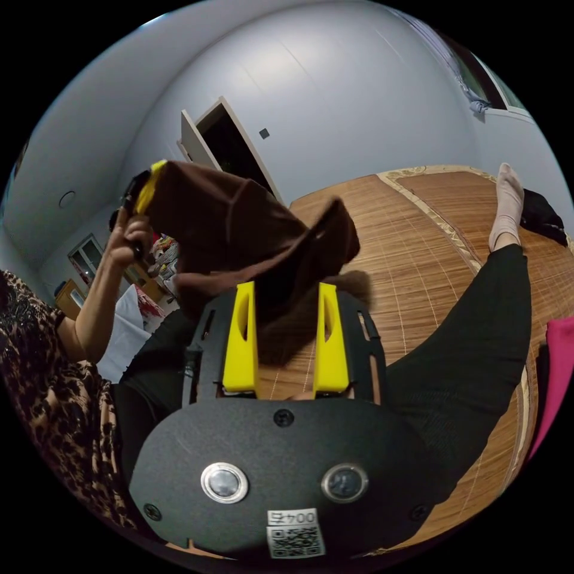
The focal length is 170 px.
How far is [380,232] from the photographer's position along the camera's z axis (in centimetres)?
56.1

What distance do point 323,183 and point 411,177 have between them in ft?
4.175

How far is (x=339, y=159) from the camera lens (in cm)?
160.4

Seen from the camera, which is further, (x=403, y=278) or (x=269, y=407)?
(x=403, y=278)

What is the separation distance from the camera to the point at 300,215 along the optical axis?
114.5 cm

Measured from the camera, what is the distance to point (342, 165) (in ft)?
5.422

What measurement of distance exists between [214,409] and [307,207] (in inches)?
54.99

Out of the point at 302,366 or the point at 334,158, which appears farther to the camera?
the point at 334,158

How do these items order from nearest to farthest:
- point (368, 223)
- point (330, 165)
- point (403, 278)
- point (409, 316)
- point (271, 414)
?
1. point (271, 414)
2. point (409, 316)
3. point (403, 278)
4. point (368, 223)
5. point (330, 165)

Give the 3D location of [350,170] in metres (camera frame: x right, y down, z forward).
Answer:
(0.755, -1.481, 1.659)

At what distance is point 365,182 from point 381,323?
1363 millimetres

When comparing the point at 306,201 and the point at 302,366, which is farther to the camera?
the point at 306,201

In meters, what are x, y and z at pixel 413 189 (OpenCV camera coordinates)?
(0.746, -0.612, 0.723)

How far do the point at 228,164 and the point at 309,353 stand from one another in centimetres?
386.4

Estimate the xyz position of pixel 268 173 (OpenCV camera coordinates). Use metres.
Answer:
(-0.306, -1.709, 2.059)

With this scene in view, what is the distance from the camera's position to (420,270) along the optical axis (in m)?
0.361

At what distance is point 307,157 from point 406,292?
219.9cm

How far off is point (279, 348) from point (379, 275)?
334mm

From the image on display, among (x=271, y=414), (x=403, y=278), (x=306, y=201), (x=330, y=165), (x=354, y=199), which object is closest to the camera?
(x=271, y=414)

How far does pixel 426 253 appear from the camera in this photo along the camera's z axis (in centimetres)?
38.5

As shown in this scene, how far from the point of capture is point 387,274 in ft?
1.349

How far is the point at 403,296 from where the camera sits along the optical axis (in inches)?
13.50

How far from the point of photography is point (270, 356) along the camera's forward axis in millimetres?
395
